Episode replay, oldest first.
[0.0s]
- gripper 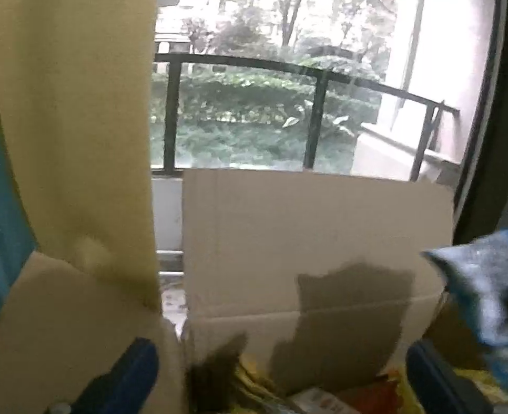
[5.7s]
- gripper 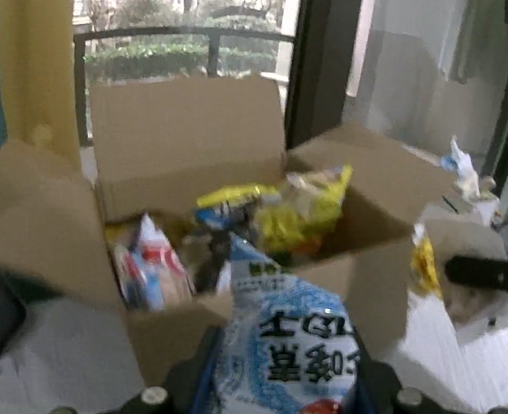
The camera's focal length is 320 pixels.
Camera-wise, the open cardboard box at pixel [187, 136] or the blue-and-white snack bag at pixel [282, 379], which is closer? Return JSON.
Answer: {"estimate": "blue-and-white snack bag"}
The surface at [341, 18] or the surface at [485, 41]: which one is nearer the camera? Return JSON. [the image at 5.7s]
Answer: {"estimate": "surface at [341, 18]"}
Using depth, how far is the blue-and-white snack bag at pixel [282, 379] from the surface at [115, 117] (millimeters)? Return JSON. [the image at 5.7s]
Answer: {"estimate_mm": 359}
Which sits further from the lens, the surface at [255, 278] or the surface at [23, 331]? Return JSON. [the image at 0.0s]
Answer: {"estimate": "surface at [255, 278]"}
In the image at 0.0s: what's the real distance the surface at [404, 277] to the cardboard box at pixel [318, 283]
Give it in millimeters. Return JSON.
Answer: {"estimate_mm": 87}
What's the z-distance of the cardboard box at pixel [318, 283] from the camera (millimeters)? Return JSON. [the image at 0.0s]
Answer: {"estimate_mm": 254}
